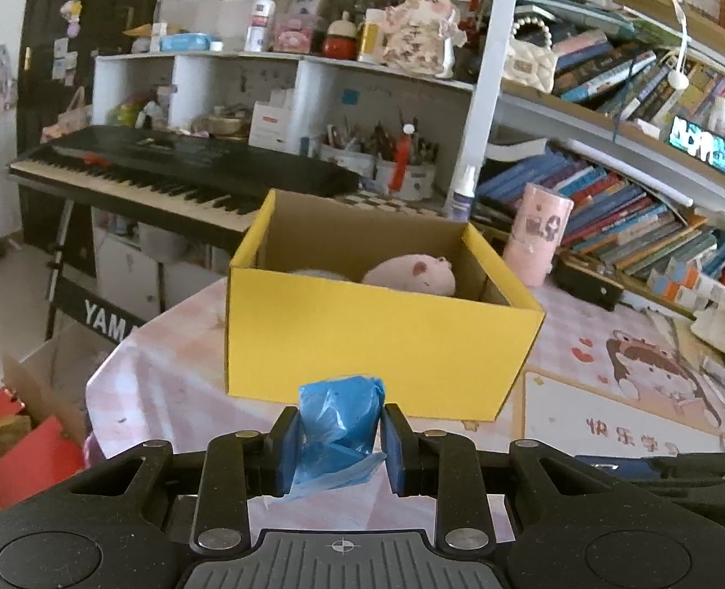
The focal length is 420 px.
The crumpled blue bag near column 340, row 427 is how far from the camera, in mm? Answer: 133 mm
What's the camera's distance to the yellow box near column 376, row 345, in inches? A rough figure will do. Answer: 12 in
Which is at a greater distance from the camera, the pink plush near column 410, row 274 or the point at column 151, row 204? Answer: The point at column 151, row 204
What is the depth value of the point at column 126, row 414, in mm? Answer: 396 mm
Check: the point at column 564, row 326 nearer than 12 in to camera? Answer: No
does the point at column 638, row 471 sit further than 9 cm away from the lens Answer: Yes
